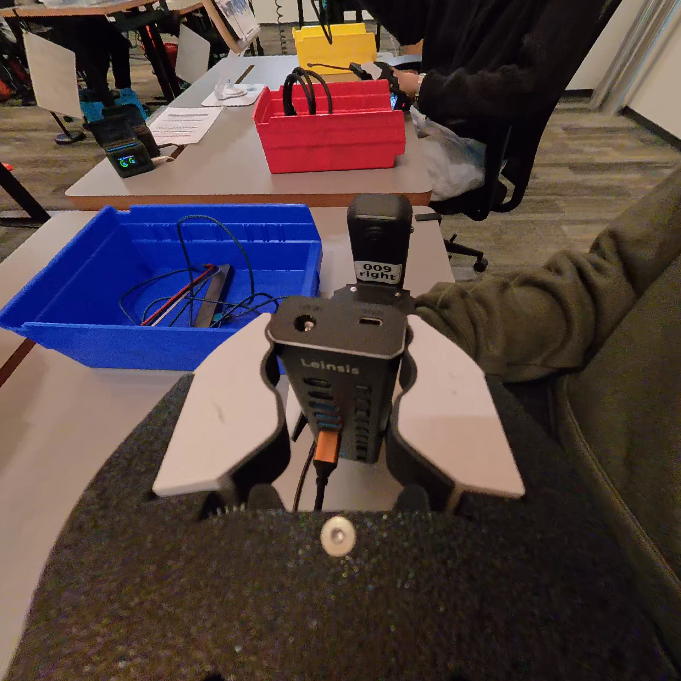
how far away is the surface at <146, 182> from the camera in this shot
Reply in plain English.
It's 613 mm away.
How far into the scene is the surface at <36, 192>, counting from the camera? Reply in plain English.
It's 2092 mm away.
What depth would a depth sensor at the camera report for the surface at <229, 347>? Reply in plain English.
Somewhere near 102 mm.
